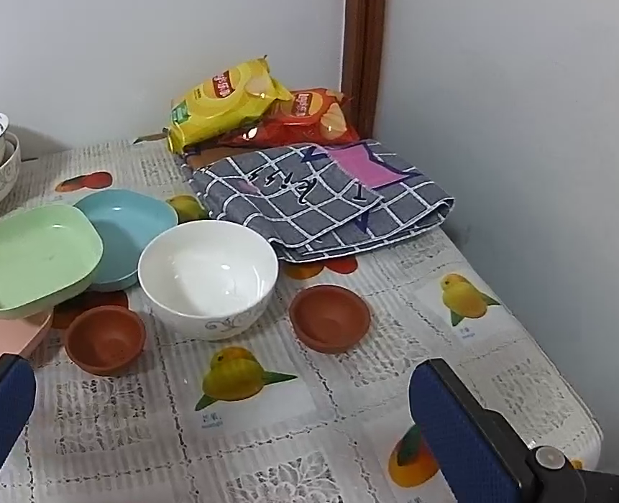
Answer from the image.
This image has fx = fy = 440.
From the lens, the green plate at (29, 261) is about 38.3 centimetres away.
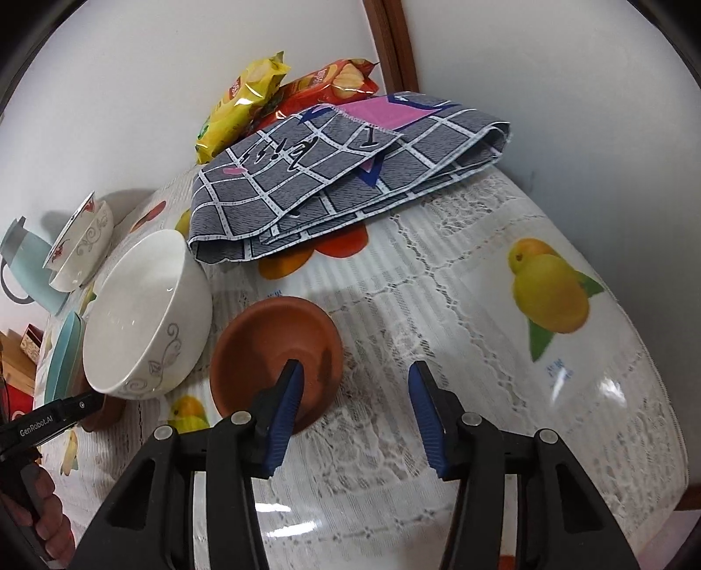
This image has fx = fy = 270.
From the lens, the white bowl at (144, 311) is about 17.2 centimetres away.
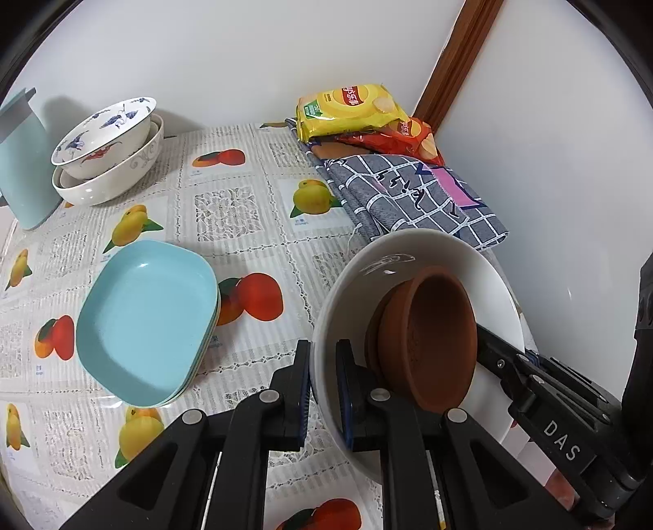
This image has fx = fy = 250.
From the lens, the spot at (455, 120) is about 45.4 centimetres away.
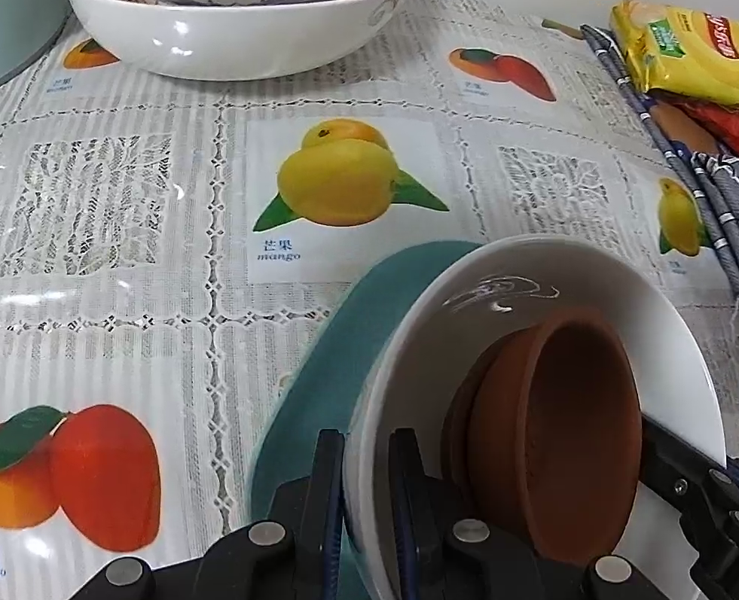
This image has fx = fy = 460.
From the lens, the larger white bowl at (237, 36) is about 16.2 centimetres away.
